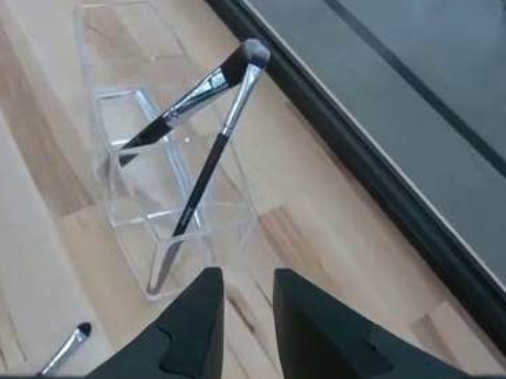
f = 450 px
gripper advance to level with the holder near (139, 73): 12 in
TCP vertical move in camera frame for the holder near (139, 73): Up
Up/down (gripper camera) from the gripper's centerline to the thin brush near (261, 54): Up
